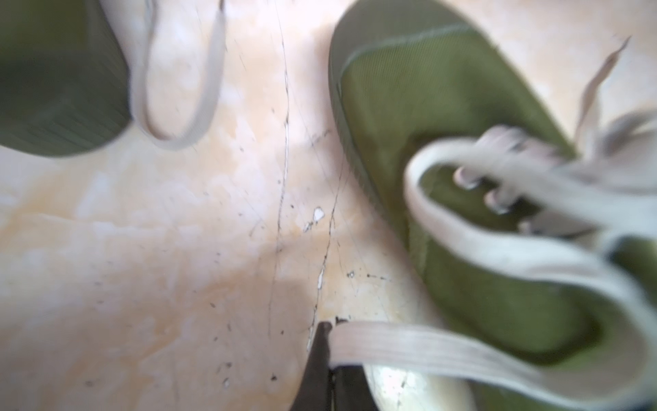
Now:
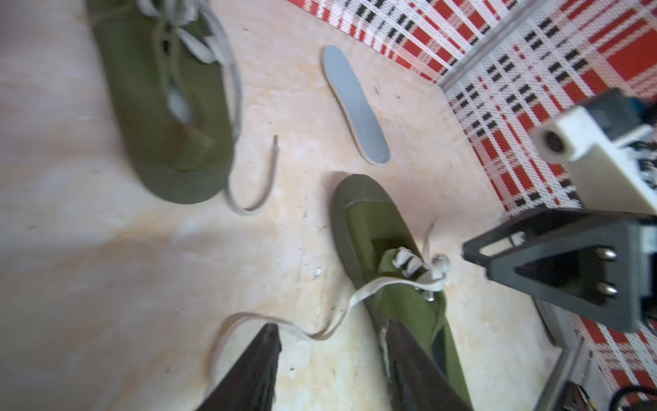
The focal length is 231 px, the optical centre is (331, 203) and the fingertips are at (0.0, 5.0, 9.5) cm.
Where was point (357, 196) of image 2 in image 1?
[365, 41]
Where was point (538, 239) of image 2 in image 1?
out of view
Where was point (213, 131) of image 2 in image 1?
out of view
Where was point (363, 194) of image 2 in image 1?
[380, 31]
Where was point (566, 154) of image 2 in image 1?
out of view
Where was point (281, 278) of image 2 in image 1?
[248, 236]
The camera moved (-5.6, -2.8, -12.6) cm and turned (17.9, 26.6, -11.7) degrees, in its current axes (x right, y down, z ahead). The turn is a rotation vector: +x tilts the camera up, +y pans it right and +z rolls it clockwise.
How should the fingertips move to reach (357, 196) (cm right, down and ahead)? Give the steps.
In image 1: (365, 41)
Lens distortion: small
With the camera's turn undone = (365, 41) rotated by (-17.9, -26.6, 11.7) degrees = (280, 129)
Shift in x = 280 − 357 = -77 px
Pixels from centre = 280 − 331 = -51 px
Depth = (focal length × move right − pixels from centre × move ahead) ÷ shift = (231 × (-5.6) − (-51) × (-12.6)) ÷ (-77) = (-1293.6 − 642.6) ÷ (-77) = -1936.2 ÷ (-77) = 25.1 cm
Right of the camera = (x − centre x) × depth ÷ focal length = (357 − 331) × 25.1 ÷ 231 = 2.8 cm
Down from the camera = (y − centre y) × depth ÷ focal length = (196 − 203) × 25.1 ÷ 231 = -0.8 cm
From the fingertips = (right, down, depth) − fingertips = (2.8, -0.8, 25.1) − (0.0, 5.0, 9.5) = (2.8, -5.8, 15.6) cm
Would closing now pinch that exact spot? no
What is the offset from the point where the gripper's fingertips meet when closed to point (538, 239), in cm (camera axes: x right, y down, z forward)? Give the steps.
In image 1: out of view, so can't triangulate
Depth by eye ≈ 16.1 cm
Right of the camera = (x − centre x) × depth ÷ focal length = (538 − 331) × 16.1 ÷ 231 = 14.4 cm
Down from the camera = (y − centre y) × depth ÷ focal length = (239 − 203) × 16.1 ÷ 231 = 2.5 cm
From the fingertips = (right, down, depth) − fingertips = (14.4, 2.5, 16.1) − (0.0, 5.0, 9.5) = (14.4, -2.5, 6.6) cm
Would closing now pinch that exact spot? no
